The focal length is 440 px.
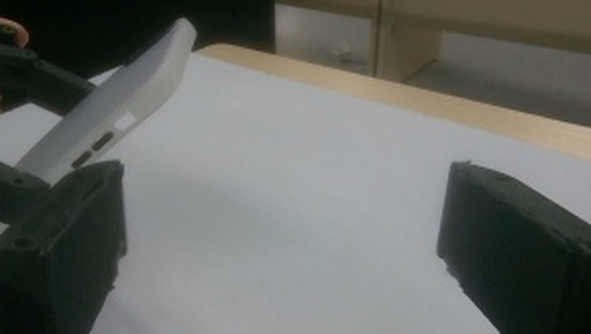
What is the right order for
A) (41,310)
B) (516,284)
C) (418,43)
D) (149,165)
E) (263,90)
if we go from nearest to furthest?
(41,310) < (516,284) < (149,165) < (263,90) < (418,43)

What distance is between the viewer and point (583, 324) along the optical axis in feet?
0.25

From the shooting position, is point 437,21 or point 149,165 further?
point 437,21

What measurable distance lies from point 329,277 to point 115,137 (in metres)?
0.17

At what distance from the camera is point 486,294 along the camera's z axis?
9.2 cm

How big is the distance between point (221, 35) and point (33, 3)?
26.49 inches

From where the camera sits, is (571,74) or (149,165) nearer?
(149,165)

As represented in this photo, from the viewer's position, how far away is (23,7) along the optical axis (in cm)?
105.7

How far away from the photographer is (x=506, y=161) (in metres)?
0.38

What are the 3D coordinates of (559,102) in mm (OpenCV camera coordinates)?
(1037, -257, 1880)

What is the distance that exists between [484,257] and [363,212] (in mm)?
238

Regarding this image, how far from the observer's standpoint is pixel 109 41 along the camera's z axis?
4.295ft

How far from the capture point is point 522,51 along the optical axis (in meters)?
2.32

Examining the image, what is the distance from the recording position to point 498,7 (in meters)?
1.52

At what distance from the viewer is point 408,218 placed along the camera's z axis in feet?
1.06

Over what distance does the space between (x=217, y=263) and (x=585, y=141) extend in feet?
1.17

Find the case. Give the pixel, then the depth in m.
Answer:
[106, 123], 0.151 m

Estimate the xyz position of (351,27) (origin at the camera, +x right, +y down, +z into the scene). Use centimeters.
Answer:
(32.5, -83.4, 267.9)
